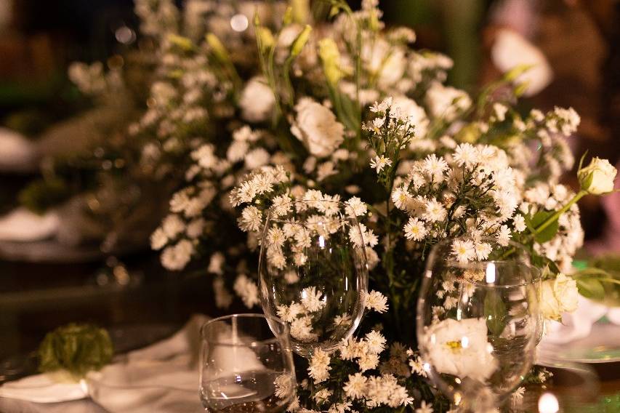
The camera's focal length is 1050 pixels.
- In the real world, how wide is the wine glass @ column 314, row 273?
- ~84 millimeters.
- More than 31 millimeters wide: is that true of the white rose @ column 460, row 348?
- Yes.
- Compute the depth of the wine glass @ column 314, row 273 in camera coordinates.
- ~820 millimeters.
